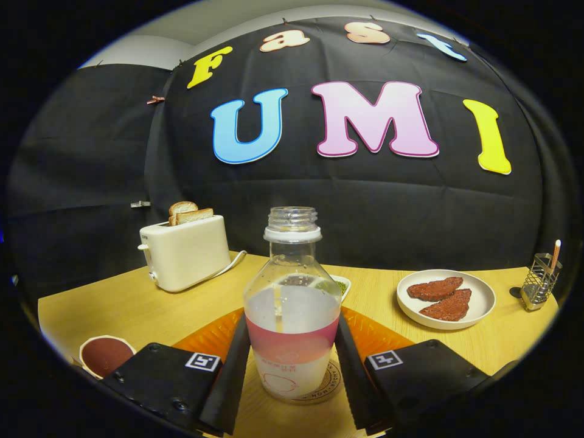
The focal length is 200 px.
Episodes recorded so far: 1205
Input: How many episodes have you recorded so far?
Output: I have recorded 1205 episodes so far.
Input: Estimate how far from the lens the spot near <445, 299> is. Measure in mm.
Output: 216 mm
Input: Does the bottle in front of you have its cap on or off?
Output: The cap is off.
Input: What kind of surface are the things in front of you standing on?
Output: They are on a light wooden table.
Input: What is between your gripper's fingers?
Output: A clear bottle with a pink band.
